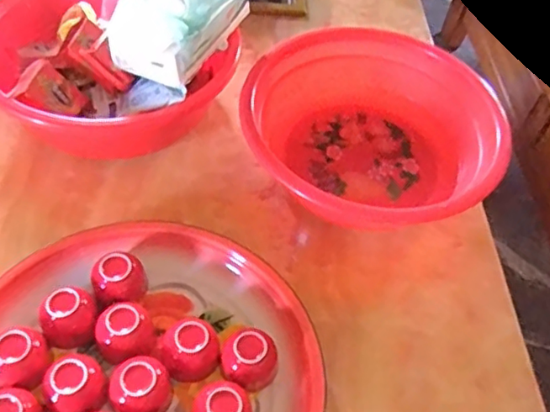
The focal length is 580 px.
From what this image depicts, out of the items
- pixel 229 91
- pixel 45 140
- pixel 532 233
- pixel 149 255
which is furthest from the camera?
pixel 532 233

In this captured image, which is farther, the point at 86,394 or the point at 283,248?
the point at 283,248

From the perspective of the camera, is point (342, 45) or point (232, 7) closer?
point (232, 7)

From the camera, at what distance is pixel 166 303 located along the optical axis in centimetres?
59.9

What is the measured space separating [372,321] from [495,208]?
3.047 feet

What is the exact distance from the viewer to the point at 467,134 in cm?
72.8

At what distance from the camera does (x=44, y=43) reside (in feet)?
2.33

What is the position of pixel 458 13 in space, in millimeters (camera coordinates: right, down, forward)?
(579, -605, 1838)

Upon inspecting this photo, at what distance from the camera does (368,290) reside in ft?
2.07

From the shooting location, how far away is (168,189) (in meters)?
0.69

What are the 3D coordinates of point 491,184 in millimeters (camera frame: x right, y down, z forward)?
(231, -23, 621)

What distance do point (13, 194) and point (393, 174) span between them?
1.471 ft

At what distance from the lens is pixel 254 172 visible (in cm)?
71.8

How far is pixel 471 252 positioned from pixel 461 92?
0.676ft

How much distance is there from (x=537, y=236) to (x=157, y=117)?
106.4cm

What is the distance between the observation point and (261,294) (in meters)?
0.60

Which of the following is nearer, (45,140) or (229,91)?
(45,140)

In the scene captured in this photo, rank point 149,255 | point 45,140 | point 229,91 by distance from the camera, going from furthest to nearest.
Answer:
point 229,91, point 45,140, point 149,255

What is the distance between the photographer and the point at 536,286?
1.35 metres

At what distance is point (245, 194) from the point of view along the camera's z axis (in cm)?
68.6

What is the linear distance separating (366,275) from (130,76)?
1.159 feet

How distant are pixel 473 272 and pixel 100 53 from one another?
1.619ft

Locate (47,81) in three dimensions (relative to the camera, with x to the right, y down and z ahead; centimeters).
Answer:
(-25.0, -13.7, 64.2)
